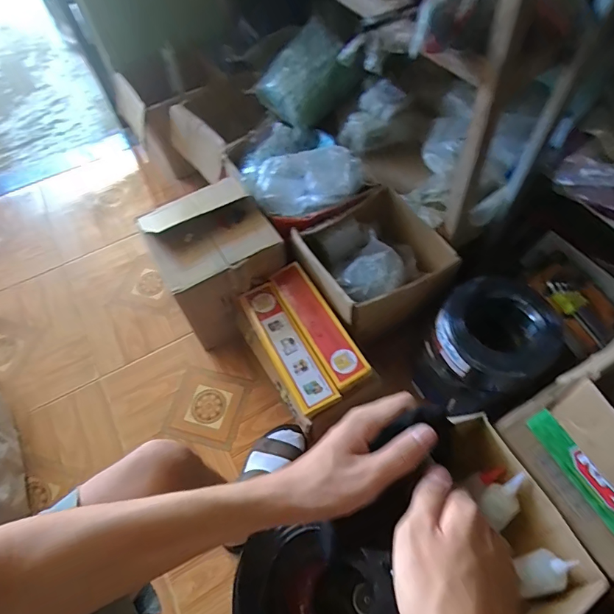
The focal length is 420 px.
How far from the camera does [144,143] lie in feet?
4.749

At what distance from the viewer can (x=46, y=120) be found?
1650mm

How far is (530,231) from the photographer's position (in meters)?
0.949

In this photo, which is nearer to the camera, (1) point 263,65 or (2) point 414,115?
(2) point 414,115

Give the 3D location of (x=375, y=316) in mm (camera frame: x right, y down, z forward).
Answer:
(140, 20, 860)

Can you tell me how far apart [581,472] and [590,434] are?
9.0 centimetres

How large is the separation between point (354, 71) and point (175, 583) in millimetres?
1147

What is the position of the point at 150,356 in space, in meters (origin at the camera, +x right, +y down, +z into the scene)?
(-0.379, 0.120, 1.013)

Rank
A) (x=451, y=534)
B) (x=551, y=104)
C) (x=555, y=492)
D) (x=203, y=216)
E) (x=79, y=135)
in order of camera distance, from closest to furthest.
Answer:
(x=451, y=534), (x=555, y=492), (x=551, y=104), (x=203, y=216), (x=79, y=135)

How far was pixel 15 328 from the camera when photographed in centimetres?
109.9

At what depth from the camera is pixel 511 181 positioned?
0.806 m

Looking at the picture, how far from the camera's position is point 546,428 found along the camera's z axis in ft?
1.992

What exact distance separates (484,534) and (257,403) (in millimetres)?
737

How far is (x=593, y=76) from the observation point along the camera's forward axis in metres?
0.784

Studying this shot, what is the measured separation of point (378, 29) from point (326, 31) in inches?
18.70

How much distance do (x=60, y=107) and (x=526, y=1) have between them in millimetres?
1753

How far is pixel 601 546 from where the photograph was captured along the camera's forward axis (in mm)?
574

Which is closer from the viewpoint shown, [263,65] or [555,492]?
[555,492]

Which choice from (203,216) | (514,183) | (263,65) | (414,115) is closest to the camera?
(514,183)

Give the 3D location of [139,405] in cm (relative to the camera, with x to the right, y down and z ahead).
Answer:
(-38.8, 22.8, 96.9)

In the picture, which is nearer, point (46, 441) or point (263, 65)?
point (46, 441)

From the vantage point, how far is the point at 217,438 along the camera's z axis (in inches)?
36.53

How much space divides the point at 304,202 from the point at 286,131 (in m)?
0.262
